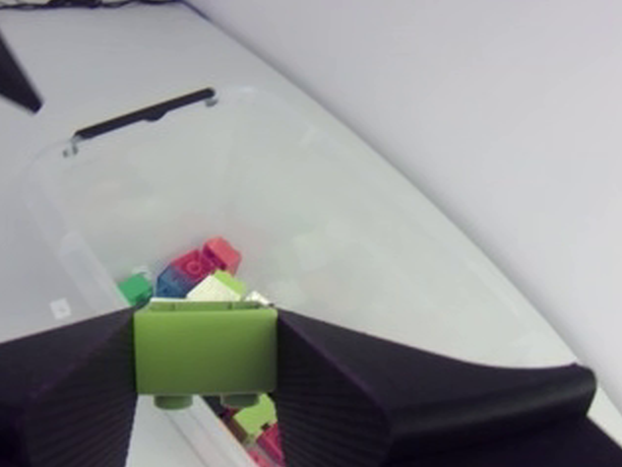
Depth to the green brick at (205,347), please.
8.6 cm
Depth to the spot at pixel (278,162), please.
33.4 cm
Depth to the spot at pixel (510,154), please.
49.6 cm
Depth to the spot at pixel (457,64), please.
49.8 cm
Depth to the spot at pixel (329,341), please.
7.4 cm
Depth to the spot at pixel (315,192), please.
32.2 cm
